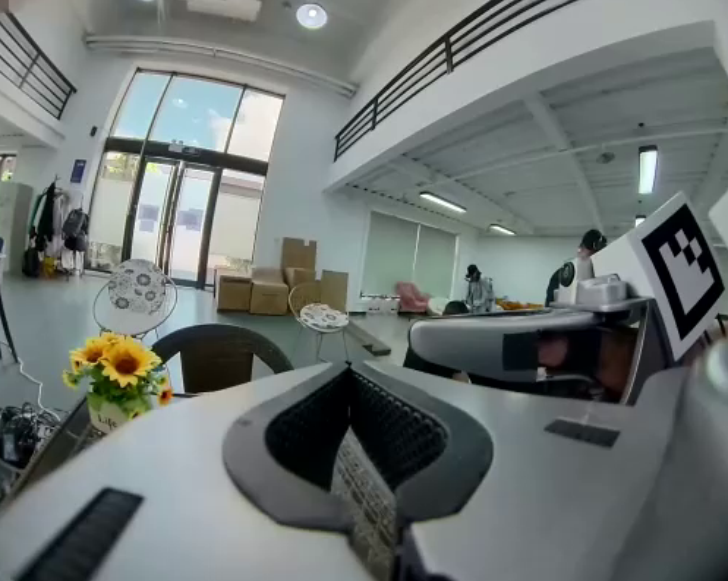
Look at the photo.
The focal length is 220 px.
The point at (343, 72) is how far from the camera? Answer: About 11.1 feet
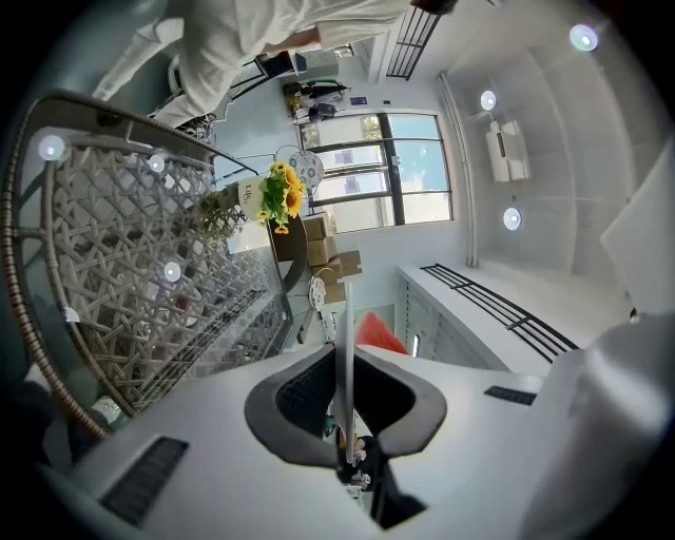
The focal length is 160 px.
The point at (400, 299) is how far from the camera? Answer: About 15.3 feet
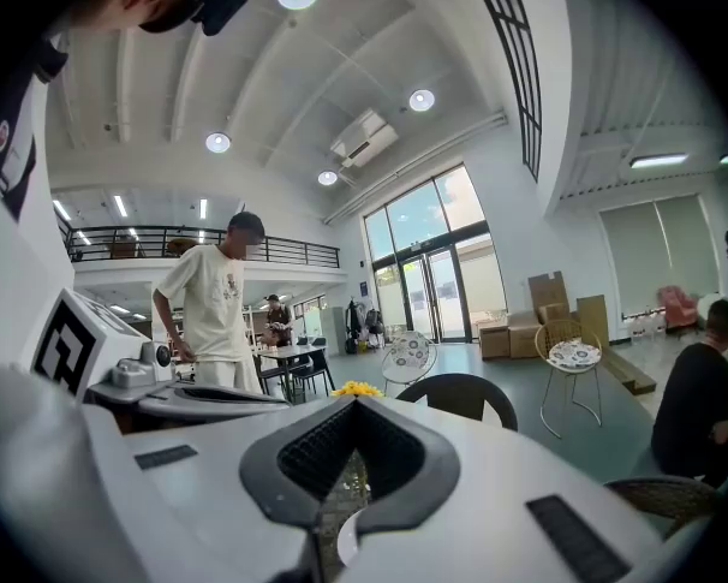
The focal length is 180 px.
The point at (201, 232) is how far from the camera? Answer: About 11.6 feet
